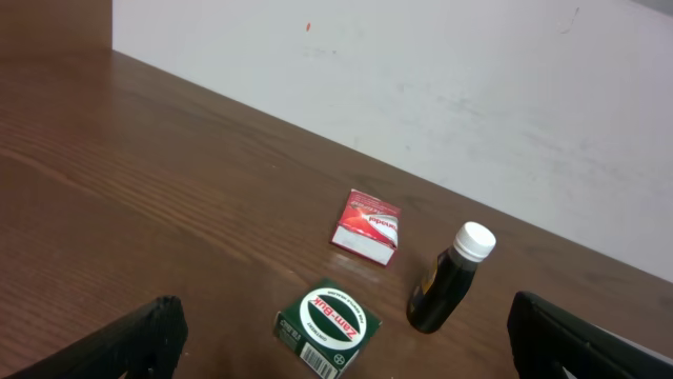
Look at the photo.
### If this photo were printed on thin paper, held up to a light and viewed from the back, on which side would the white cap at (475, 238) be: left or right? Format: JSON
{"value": "left"}

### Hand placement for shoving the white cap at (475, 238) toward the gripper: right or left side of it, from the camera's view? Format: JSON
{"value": "right"}

